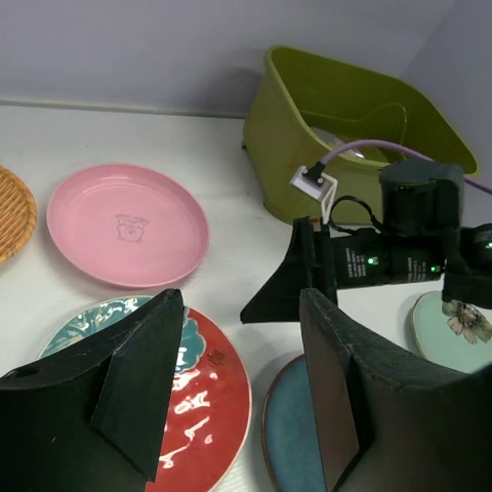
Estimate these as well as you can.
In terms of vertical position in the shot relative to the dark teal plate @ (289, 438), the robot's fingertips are further up.
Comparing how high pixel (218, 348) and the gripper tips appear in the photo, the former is lower.
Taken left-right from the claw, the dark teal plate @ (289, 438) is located 4.3 centimetres right.
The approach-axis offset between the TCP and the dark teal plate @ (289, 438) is 3.3 centimetres.
